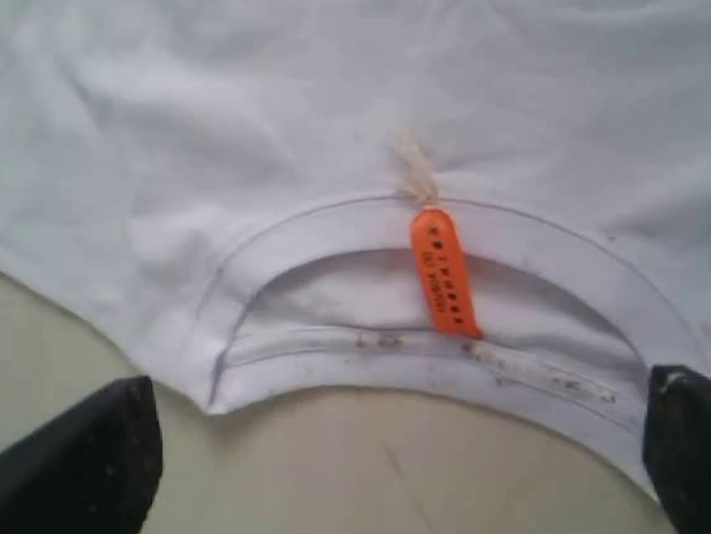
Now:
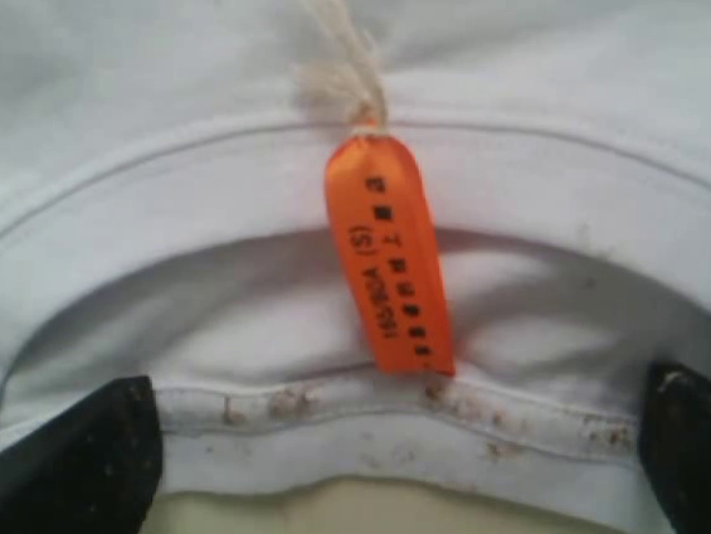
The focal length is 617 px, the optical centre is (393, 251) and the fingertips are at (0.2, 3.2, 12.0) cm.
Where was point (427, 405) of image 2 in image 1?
[464, 354]
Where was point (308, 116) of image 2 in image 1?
[397, 194]
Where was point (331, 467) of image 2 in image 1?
[410, 383]
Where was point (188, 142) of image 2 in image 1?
[339, 202]
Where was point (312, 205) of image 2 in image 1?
[401, 237]
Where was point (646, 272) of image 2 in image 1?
[560, 285]
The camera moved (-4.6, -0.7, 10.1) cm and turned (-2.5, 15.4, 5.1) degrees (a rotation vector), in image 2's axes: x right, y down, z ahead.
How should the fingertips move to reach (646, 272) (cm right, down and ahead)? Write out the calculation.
Match in image 1: (560, 285)
Lens distortion: small
Without the rotation = (560, 285) rotated by (2.5, -15.4, -5.1) degrees = (391, 250)
Disparity in x = 391 - 646 = -255 px
Pixels from centre = 391 - 393 = -2 px
Depth = (focal length · move right - pixels from centre · move ahead) / disparity = (617 · (-4.6) - (-2) · 10.1) / (-255) = (-2838.2 - (-20.2)) / (-255) = -2818 / (-255) = 11.1 cm
Right of the camera = (x - centre x) · depth / focal length = (646 - 393) · 11.1 / 617 = 4.6 cm
Down from the camera = (y - centre y) · depth / focal length = (272 - 251) · 11.1 / 617 = 0.4 cm
Offset = (right, down, depth) - fingertips = (4.6, 0.4, 11.1) - (0.2, 3.2, 12.0) = (4.4, -2.8, -0.9) cm
Would closing now pinch that exact spot? no
